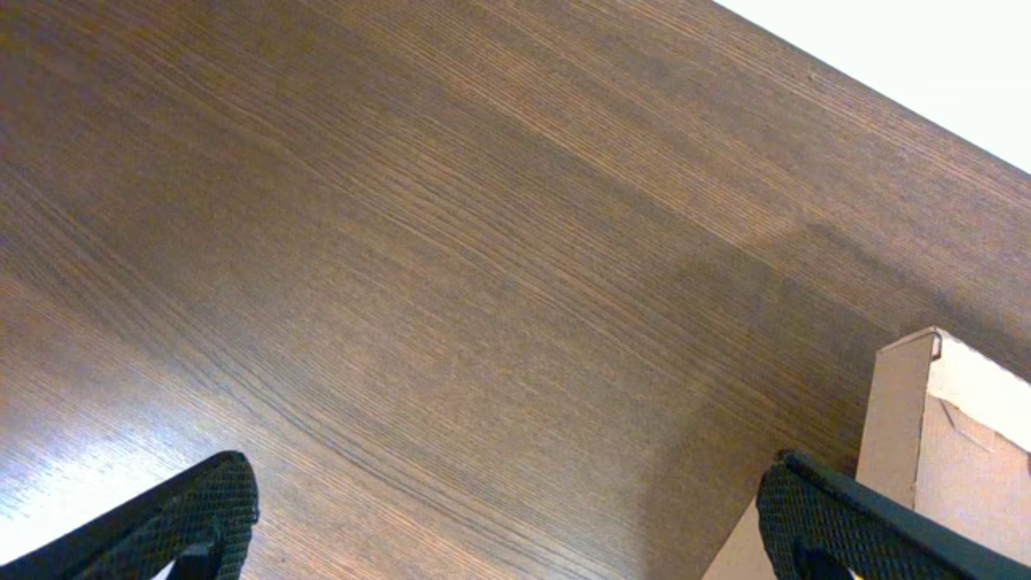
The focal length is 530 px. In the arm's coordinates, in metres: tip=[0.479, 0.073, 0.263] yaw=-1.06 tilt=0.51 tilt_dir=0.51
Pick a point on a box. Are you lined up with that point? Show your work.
Box: pixel (946, 429)
Where the gripper would land: (515, 358)
Offset right in the picture ≈ 0.266 m
Offset up in the picture ≈ -0.037 m
Picture right, in the arm's axes = (cos(yaw), sin(yaw)) = (cos(-1.06), sin(-1.06)) = (0.489, -0.872)
Picture up, in the arm's axes = (-sin(yaw), cos(yaw)) = (0.872, 0.489)
Move = offset right * picture right + offset up * picture up = 0.266 * (0.489, -0.872) + (-0.037) * (0.872, 0.489) = (0.098, -0.250) m
New position = tip + move = (0.479, 0.073) + (0.098, -0.250) = (0.577, -0.177) m
Distance to move = sqrt(0.098^2 + (-0.250)^2) = 0.269 m
Lined up (within 0.02 m)? 0.269 >= 0.02, so no
